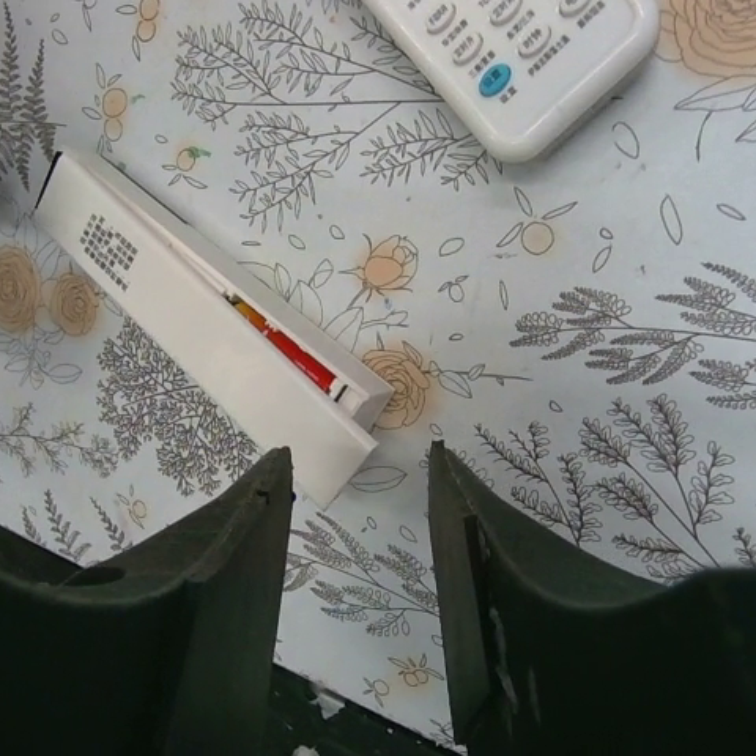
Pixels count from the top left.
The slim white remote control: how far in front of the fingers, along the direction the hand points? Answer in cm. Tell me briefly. 7.7 cm in the pointing direction.
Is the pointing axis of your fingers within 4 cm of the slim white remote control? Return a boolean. False
